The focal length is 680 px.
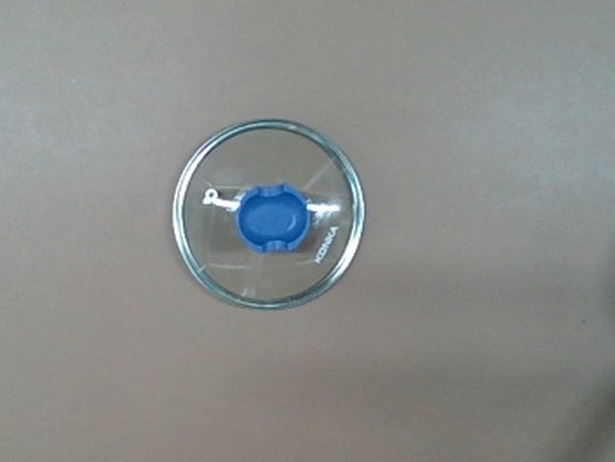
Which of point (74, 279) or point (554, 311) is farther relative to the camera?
point (554, 311)

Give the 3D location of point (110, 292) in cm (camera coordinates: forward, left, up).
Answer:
(61.3, 18.4, -5.7)

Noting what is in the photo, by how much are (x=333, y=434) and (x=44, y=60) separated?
0.44m

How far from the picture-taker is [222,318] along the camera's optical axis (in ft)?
2.06

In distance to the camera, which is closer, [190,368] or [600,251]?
[190,368]

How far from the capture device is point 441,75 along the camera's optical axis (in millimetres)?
639

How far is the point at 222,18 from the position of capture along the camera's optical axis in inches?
24.05

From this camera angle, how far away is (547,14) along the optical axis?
648mm

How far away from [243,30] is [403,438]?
41.0cm

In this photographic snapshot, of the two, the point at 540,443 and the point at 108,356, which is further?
the point at 540,443

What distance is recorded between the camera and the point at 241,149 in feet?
2.04

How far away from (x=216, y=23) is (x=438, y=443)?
0.45 metres

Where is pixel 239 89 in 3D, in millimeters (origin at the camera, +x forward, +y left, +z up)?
(617, 62, 124)

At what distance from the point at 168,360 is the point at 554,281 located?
1.219 feet

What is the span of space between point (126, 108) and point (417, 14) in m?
0.27

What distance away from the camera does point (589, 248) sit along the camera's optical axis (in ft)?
2.19

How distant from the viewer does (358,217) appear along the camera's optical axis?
2.088 ft

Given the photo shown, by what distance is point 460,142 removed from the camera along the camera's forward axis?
2.119 feet

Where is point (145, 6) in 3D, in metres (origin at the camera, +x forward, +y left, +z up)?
(0.602, 0.143, 0.196)

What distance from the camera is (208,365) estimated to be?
2.066ft

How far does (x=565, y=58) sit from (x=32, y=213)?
19.63 inches
